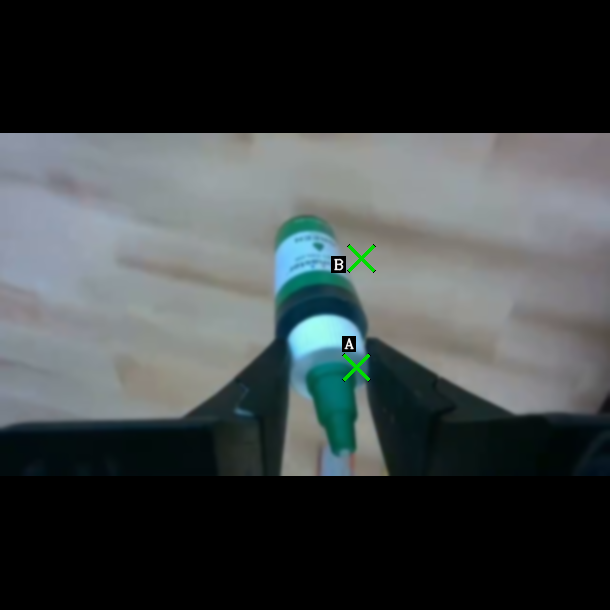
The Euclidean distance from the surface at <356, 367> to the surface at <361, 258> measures 162 mm.
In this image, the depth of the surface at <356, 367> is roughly 98 mm.
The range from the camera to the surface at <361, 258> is 247 mm.
